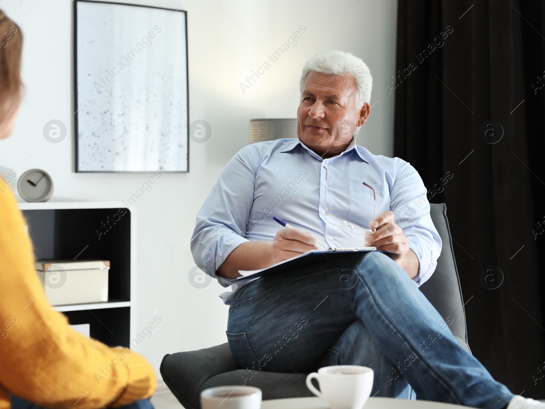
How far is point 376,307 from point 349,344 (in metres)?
0.14

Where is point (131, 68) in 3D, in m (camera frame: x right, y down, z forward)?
(-0.67, -0.64, 2.55)

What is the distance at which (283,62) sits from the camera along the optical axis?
2920 millimetres

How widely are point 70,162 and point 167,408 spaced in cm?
117

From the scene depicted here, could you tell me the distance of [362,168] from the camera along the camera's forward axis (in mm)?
1714

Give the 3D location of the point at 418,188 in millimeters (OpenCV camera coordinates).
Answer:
(456, -51, 1680)

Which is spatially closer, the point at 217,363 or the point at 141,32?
the point at 217,363

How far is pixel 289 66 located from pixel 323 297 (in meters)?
2.03

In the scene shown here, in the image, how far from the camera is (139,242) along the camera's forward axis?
102 inches

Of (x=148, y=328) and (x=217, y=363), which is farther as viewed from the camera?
(x=148, y=328)

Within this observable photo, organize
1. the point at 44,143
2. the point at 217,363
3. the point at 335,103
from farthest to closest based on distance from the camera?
the point at 44,143, the point at 335,103, the point at 217,363

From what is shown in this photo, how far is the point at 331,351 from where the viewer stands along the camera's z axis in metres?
1.20

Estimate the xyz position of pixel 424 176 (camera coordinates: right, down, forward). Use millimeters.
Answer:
(832, -153, 2940)

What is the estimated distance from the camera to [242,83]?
111 inches

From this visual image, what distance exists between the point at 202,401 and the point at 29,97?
6.76 ft

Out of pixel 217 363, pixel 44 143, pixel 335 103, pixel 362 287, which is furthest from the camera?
pixel 44 143

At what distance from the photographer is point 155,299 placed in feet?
8.54

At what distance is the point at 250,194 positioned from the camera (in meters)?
1.62

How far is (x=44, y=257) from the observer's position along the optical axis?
230 centimetres

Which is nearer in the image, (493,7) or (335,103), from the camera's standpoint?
(335,103)

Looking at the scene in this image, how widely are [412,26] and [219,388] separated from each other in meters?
2.74

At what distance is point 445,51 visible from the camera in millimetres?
2737

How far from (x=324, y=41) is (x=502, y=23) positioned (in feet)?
3.14
